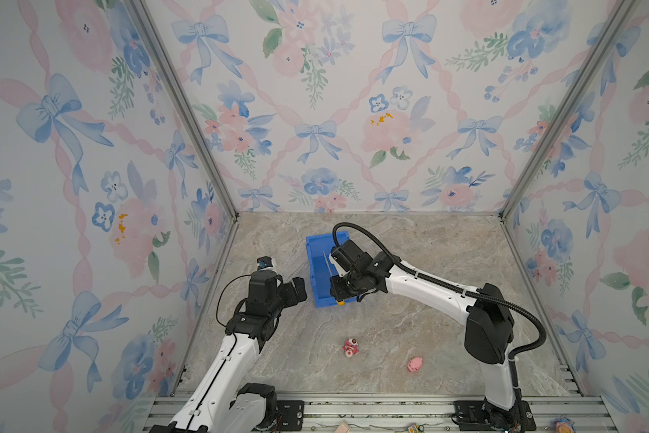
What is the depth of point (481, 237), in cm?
114.6
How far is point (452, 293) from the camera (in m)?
0.527
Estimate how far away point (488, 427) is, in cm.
73.5
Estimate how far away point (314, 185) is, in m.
1.153
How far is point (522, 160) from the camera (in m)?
1.051
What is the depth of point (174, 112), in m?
0.870
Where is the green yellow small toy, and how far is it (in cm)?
(415, 430), 71.2 cm
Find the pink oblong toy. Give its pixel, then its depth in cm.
(342, 431), 71.1 cm
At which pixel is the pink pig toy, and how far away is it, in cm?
(414, 364), 82.3 cm
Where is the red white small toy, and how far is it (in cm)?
(350, 347), 82.9 cm
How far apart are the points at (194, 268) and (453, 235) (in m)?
0.976
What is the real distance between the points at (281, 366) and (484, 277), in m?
0.752
